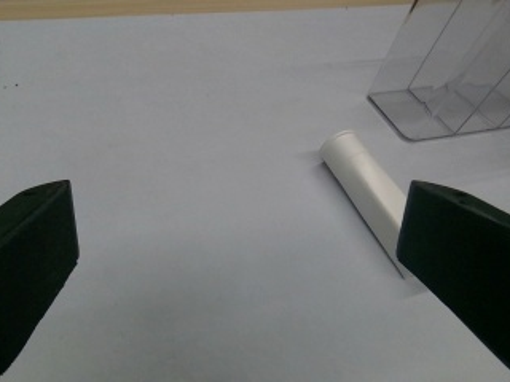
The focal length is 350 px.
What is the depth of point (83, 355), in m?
0.147
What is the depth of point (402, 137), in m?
0.255
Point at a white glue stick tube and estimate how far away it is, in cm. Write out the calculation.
Location: (375, 194)
Opposite edges: (361, 212), (398, 187)
Size in the image = √((398 - 361)² + (212 - 187)²) = 45 px
Actual size ≈ 2.4 cm
Distance = focal length · actual size / size in the image = 350 · 2.4 / 45 = 18.7 cm
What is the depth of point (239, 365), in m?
0.150
